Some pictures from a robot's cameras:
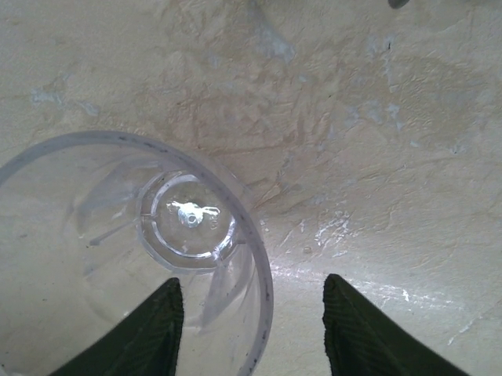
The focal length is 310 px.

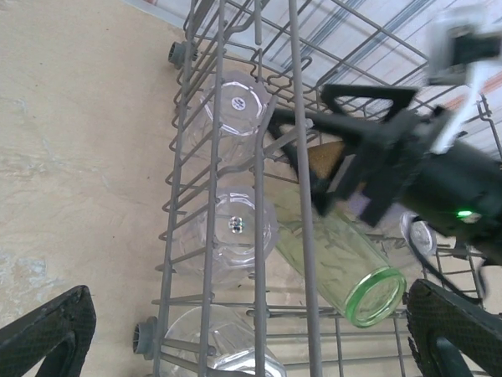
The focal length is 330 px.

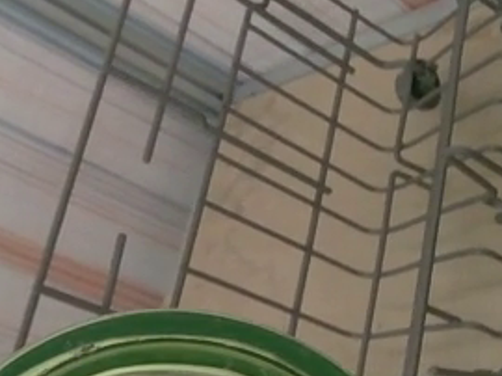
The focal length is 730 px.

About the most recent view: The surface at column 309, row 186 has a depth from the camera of 62.3 cm.
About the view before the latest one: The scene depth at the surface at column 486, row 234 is 20.0 cm.
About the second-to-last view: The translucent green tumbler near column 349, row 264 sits 28.6 cm from the camera.
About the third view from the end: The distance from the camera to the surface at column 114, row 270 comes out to 17.5 cm.
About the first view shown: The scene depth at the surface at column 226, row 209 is 16.5 cm.
